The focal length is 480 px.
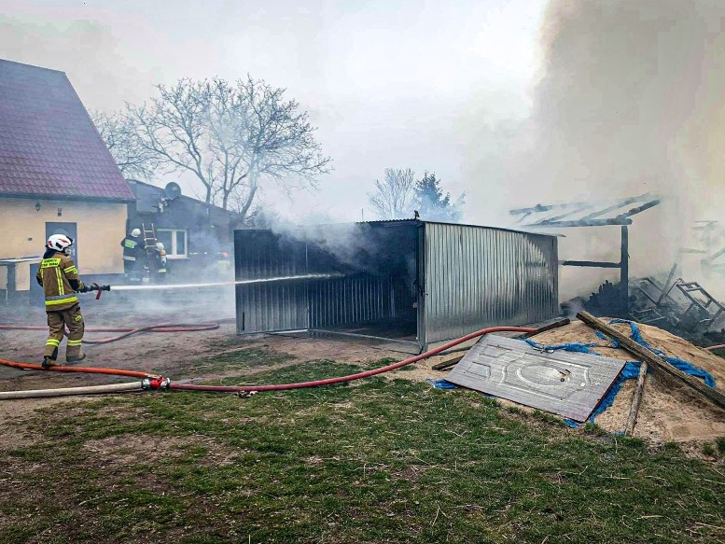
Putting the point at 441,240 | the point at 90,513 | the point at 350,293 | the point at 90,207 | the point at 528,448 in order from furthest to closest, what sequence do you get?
1. the point at 90,207
2. the point at 350,293
3. the point at 441,240
4. the point at 528,448
5. the point at 90,513

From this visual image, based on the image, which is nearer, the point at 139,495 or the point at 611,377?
the point at 139,495

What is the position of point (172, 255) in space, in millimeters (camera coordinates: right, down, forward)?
(-9084, -813, 23052)

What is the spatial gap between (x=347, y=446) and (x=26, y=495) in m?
2.49

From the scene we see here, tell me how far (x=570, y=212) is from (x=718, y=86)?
24.3ft

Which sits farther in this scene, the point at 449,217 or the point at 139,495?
the point at 449,217

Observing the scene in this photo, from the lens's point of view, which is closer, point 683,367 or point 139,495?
point 139,495

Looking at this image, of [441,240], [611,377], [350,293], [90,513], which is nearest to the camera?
[90,513]

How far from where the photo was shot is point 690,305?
12447 millimetres

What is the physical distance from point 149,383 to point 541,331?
19.2 feet

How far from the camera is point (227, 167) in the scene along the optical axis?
27.6 meters

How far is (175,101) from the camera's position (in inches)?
926

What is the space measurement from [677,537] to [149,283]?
19.4 m

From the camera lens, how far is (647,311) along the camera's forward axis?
41.4ft

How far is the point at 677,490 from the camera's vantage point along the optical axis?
372 cm

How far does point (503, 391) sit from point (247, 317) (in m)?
6.43

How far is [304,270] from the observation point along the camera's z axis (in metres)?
11.1

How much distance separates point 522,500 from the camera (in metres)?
3.52

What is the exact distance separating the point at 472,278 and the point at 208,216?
18069 mm

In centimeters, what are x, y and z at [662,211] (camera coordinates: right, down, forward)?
(1038, -211, 1657)

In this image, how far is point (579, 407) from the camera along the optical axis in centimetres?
544

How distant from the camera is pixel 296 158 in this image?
2212cm

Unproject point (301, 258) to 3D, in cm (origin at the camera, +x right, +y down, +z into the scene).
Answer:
(-140, -33, 1111)
